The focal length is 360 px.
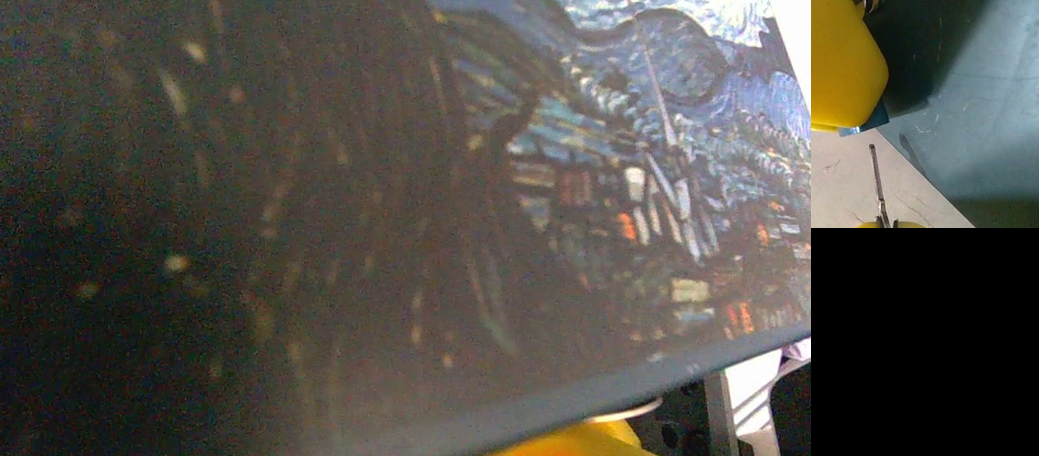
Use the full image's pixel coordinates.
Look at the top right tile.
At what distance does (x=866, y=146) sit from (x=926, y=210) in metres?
0.05

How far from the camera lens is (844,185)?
0.17m

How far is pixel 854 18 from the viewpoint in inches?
2.61

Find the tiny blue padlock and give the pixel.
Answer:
(862,129)

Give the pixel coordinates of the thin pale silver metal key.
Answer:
(877,185)

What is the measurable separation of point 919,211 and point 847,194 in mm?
39

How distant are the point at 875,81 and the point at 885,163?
9.9cm

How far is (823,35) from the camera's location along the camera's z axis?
0.06 metres

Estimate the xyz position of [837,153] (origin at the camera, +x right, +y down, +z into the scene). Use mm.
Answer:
(-46, 21, 185)

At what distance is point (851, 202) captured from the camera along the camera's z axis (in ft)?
0.54

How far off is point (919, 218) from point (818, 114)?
92 millimetres

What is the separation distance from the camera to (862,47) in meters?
0.07

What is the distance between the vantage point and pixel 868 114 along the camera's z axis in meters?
0.08

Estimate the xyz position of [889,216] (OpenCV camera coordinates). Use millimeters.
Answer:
(-15, 44, 152)

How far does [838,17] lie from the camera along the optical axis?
2.49 inches

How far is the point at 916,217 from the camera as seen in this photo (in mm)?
147
